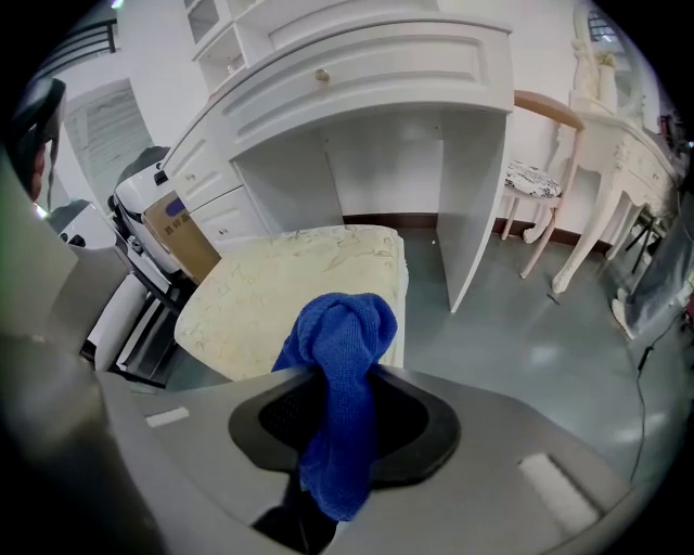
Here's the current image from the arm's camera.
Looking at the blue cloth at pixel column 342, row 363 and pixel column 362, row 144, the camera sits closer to the blue cloth at pixel column 342, row 363.
